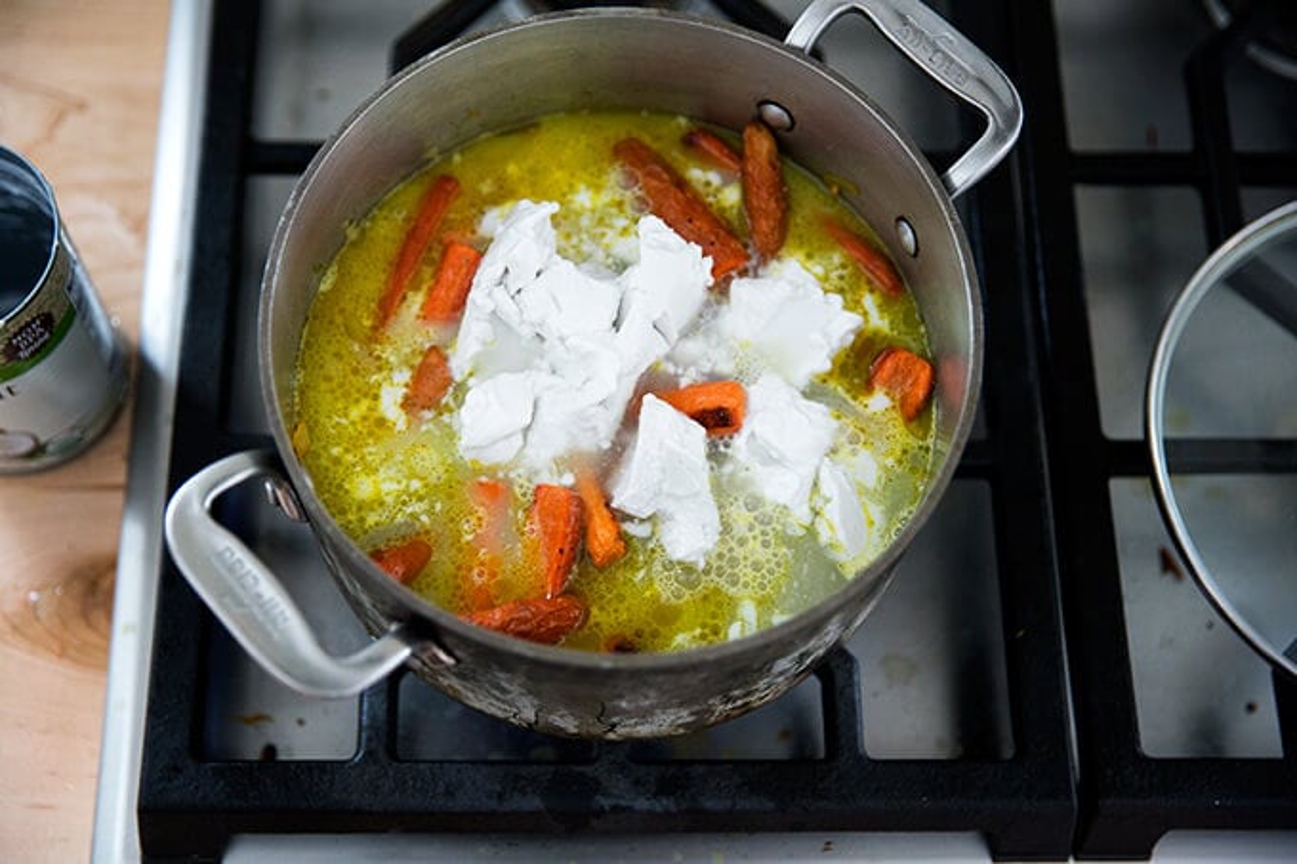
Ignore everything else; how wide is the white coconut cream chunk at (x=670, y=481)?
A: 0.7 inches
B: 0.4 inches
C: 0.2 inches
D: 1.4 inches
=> D
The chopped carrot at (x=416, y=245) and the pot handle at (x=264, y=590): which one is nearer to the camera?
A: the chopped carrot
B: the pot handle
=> B
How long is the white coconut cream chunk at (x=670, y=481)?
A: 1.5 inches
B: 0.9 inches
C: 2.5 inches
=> C
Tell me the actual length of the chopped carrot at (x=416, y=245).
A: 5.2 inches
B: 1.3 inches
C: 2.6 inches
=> C
